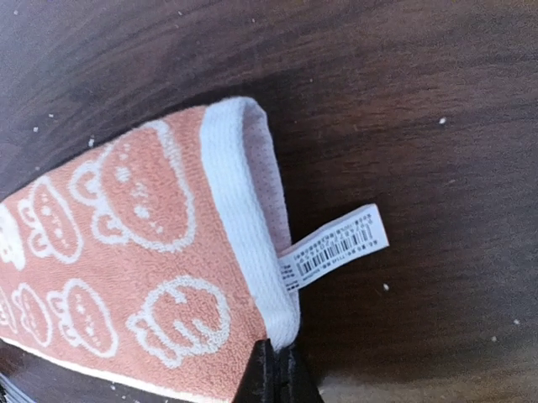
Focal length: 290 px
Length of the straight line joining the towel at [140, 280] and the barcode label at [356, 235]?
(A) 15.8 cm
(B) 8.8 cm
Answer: (B) 8.8 cm
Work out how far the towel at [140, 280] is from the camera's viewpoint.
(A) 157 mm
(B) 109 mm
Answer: (B) 109 mm
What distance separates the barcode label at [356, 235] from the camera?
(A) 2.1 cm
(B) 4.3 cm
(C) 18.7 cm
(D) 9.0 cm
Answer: (D) 9.0 cm
